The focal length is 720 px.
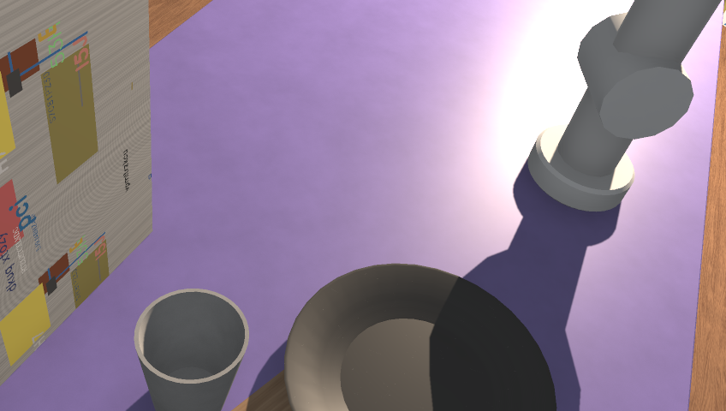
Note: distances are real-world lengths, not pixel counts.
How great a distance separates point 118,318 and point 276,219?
0.185 metres

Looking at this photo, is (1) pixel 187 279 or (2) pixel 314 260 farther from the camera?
(2) pixel 314 260

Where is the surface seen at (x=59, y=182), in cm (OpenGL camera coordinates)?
(-21.2, 1.6, -50.3)

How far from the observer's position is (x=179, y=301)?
536mm

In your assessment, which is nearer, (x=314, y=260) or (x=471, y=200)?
(x=314, y=260)

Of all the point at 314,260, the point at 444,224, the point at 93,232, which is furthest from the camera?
the point at 444,224

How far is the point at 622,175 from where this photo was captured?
825 mm

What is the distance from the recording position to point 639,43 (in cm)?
70.0

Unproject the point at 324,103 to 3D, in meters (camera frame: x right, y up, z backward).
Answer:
(-0.046, 0.123, -0.867)

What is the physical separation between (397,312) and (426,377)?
68 mm

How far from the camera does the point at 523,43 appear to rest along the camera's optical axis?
105.6 centimetres

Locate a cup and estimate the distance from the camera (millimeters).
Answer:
(191, 348), 573 millimeters

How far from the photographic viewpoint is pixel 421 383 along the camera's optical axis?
0.619 m

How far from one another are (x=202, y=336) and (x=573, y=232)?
43.2cm

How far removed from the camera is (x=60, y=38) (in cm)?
43.7

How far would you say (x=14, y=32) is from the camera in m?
0.399

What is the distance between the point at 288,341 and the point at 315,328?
0.031 m

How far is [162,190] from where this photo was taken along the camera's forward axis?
2.357 ft
